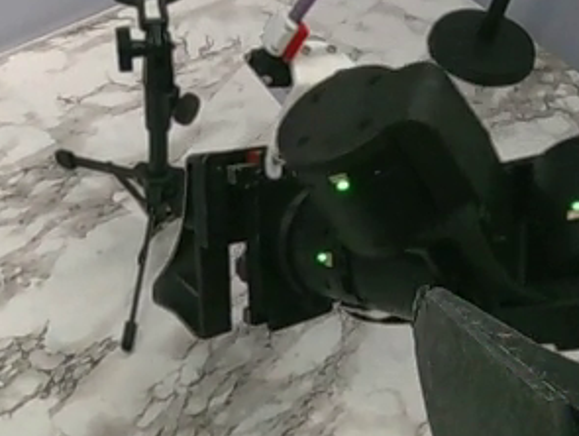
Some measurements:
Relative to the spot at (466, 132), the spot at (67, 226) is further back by thirty centimetres.
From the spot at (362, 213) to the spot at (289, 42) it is thirteen centimetres.
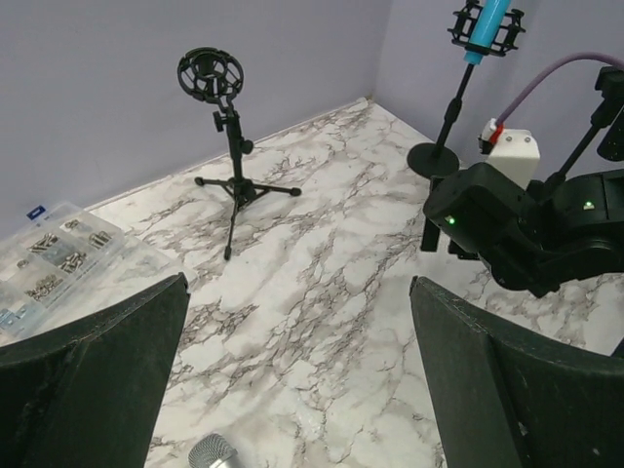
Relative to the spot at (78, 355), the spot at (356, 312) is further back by forty-nine centimetres.
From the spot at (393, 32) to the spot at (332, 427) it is eighty-three centimetres.
